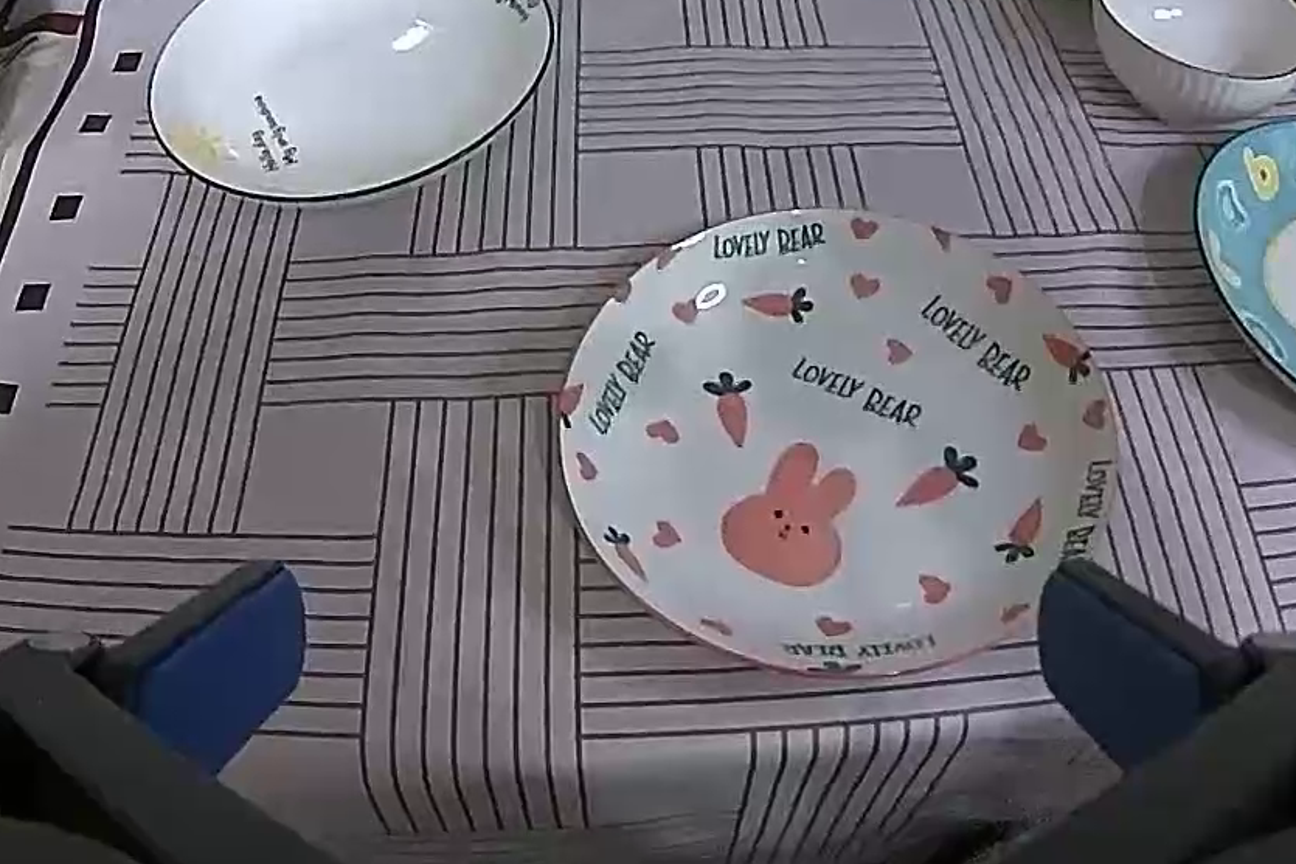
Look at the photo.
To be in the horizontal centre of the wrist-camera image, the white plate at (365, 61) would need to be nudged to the right.
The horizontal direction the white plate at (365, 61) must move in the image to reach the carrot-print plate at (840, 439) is right.
